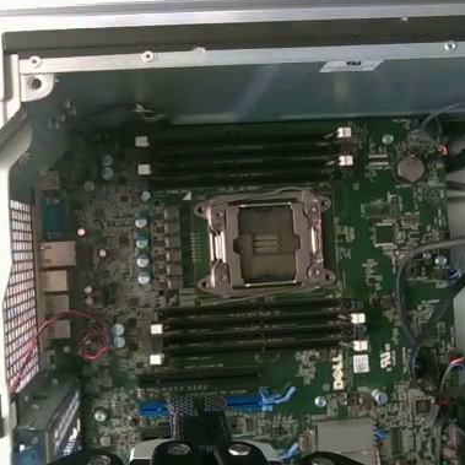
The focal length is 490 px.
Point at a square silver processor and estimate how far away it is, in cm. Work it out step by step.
Pixel: (265, 234)
Opposite edges: (211, 246), (321, 239)
Apparent size = √((321 − 211)² + (246 − 239)²) = 110 px
Real size ≈ 8.3 cm
Distance = focal length × real size / apparent size = 490 × 8.3 / 110 = 37.0 cm
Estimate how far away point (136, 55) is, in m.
0.214
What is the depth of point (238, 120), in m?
0.361
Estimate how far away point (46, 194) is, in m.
0.352
